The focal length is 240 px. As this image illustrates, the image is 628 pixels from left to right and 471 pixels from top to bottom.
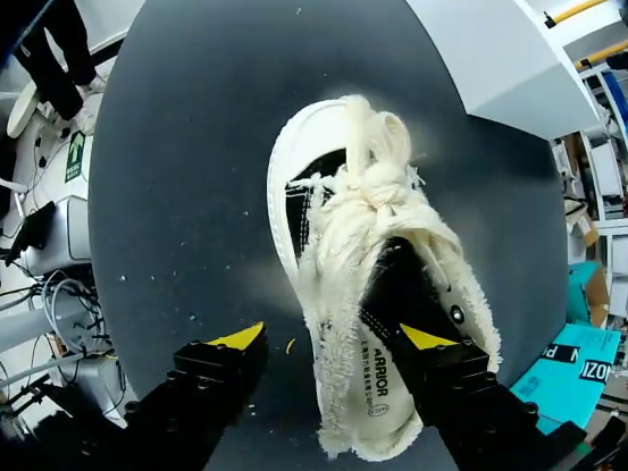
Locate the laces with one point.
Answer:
(367,200)

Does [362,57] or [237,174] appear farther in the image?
[362,57]

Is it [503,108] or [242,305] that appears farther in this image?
[503,108]

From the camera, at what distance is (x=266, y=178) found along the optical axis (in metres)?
0.163

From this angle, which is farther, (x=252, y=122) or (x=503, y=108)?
(x=503, y=108)

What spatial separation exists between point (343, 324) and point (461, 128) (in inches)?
9.57

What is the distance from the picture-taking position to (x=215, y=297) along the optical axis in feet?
0.499

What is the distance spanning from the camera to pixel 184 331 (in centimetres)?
14.6

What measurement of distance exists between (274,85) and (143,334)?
221 millimetres

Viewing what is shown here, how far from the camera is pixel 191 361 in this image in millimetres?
70

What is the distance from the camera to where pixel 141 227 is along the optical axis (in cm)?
14.3

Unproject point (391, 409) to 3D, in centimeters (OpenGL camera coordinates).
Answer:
(5.7, -13.5, -14.3)

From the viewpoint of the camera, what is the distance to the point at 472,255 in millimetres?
199

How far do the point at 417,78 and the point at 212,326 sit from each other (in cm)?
29.6

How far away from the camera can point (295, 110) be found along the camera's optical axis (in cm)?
17.0

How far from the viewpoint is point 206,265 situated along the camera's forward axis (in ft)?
0.499

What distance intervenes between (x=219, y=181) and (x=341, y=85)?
130 millimetres

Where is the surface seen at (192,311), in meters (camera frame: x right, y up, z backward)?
(-0.087, -0.052, -0.148)
